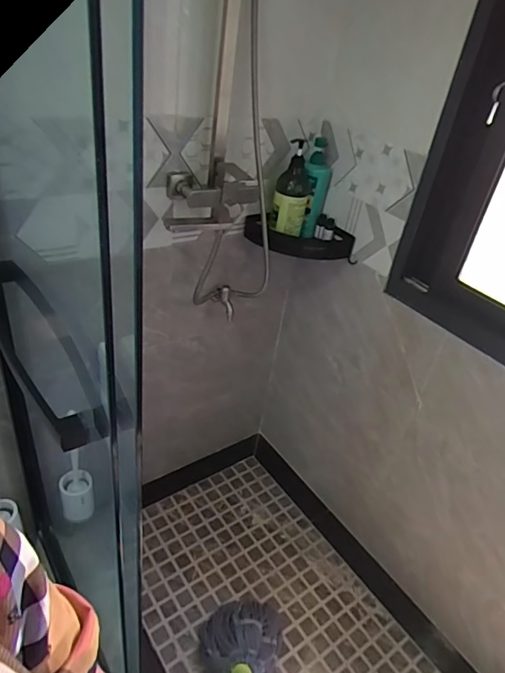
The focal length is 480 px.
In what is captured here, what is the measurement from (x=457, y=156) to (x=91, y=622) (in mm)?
1063

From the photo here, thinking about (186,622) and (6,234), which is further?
(186,622)

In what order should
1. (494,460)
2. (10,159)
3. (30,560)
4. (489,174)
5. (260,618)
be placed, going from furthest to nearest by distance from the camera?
(260,618), (494,460), (489,174), (10,159), (30,560)

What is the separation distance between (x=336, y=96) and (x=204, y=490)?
1.278 meters

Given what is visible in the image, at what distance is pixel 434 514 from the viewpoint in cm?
129.9

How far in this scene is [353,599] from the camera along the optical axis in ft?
4.630

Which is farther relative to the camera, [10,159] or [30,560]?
[10,159]

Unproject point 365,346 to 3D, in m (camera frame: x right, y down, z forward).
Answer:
(0.316, 0.028, 1.335)

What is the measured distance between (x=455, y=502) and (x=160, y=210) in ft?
3.390

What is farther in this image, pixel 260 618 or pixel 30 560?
pixel 260 618

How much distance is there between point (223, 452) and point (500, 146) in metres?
1.341

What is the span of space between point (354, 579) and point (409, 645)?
0.219 meters

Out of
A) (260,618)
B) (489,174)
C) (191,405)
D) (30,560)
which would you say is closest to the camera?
(30,560)

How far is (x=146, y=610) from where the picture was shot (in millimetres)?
1342

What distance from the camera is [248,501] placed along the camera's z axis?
1.634m

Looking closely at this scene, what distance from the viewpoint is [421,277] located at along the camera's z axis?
1176mm

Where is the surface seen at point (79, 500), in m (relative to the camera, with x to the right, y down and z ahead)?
(-0.506, 0.478, 1.388)

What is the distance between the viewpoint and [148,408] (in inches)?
57.72

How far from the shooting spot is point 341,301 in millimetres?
1394

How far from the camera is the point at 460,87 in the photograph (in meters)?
0.962

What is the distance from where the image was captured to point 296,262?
51.46 inches

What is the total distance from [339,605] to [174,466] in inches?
27.77

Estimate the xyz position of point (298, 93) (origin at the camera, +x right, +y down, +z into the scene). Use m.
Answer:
(0.105, -0.558, 1.096)
